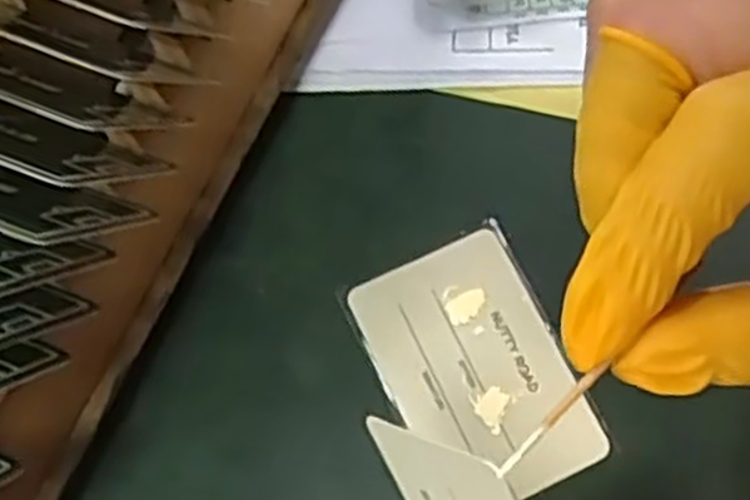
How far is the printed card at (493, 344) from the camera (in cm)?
30.6
